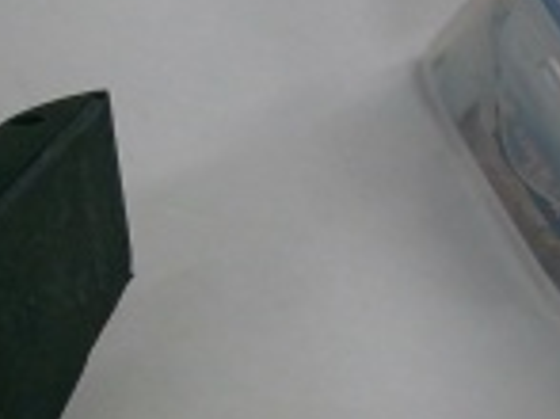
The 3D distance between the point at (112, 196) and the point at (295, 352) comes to 2.3 inches.
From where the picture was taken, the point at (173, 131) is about 6.4 inches away.
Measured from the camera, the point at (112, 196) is 4.2 inches away.
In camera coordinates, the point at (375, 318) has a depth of 6.4 inches.
